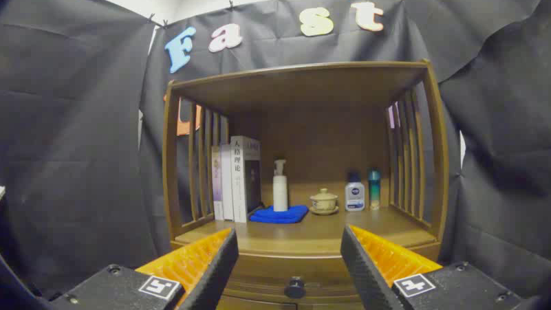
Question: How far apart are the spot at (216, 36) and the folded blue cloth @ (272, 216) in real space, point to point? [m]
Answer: approx. 1.358 meters

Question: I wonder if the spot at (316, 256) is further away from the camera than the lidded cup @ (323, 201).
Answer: no

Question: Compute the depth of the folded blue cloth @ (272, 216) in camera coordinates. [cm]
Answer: approx. 58.3 centimeters

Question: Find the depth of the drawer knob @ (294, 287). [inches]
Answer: approx. 11.9 inches

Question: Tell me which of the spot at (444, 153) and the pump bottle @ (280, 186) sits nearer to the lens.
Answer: the spot at (444, 153)

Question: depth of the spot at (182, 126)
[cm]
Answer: approx. 116.1 centimeters

